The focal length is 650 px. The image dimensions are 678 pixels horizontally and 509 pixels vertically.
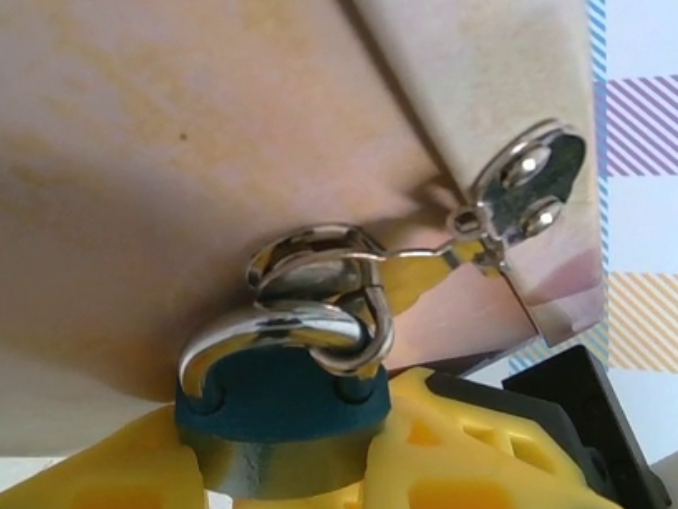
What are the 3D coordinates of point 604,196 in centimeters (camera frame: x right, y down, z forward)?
(24.2, -5.4, 61.8)

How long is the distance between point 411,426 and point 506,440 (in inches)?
2.03

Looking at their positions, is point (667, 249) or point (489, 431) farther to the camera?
point (667, 249)

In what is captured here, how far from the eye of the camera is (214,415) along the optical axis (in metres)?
0.08

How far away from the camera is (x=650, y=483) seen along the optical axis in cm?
14.8

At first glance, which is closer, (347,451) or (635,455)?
(347,451)

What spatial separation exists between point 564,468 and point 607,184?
1.762ft

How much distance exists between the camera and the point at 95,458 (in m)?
0.07

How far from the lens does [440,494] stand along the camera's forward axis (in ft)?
0.23

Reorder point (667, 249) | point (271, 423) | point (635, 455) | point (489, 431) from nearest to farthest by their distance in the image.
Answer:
1. point (271, 423)
2. point (489, 431)
3. point (635, 455)
4. point (667, 249)

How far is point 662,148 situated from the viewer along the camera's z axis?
595 mm

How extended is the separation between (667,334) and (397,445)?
601 mm

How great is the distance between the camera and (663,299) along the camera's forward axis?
23.91 inches

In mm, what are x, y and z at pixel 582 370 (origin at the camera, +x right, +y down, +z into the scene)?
(59, 28, 166)

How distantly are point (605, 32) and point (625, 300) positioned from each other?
0.24 m

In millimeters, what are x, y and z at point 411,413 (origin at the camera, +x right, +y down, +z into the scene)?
(9, 20, 86)

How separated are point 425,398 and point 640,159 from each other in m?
0.55

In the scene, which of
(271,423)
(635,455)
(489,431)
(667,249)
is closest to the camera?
(271,423)

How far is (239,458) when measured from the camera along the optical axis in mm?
76

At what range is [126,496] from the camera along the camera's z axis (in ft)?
0.22

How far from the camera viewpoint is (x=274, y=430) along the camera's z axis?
76mm

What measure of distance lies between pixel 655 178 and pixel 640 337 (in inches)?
5.65
